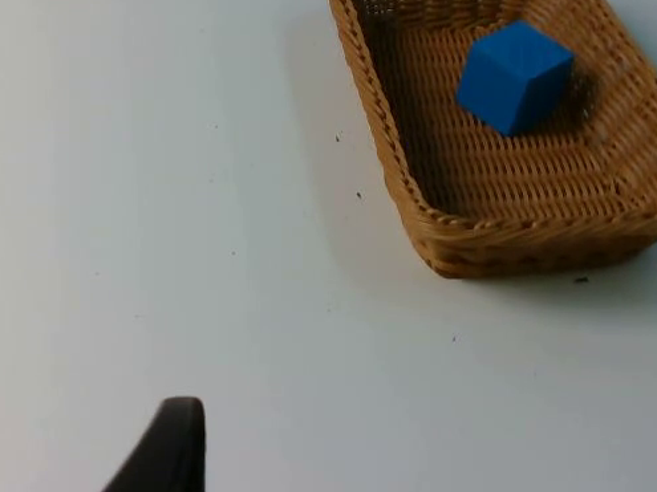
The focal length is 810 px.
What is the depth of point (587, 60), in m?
0.57
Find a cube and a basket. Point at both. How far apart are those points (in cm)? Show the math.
Cube: at (512, 77), depth ~ 52.6 cm
Basket: at (382, 126), depth ~ 48.6 cm
Gap in the image plane ~ 9.7 cm
Depth gap = 52.6 - 48.6 = 4.0 cm
Total distance = sqrt(gap in the image plane**2 + depth gap**2) = sqrt(9.7**2 + 4.0**2) = 10.5 cm
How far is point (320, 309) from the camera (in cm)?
47.6
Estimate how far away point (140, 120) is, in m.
0.58
